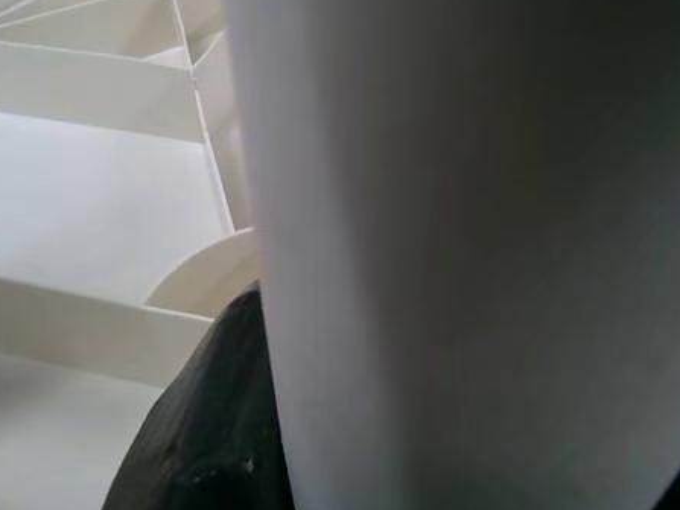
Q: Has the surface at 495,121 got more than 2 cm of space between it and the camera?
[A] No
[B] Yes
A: B
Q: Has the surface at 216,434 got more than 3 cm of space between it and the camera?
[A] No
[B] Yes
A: B
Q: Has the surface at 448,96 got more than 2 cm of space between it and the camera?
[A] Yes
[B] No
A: A
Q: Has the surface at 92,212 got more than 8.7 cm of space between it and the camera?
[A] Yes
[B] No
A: A
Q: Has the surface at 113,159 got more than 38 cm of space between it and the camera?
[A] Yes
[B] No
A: B
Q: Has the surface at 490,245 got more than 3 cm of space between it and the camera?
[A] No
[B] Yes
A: B
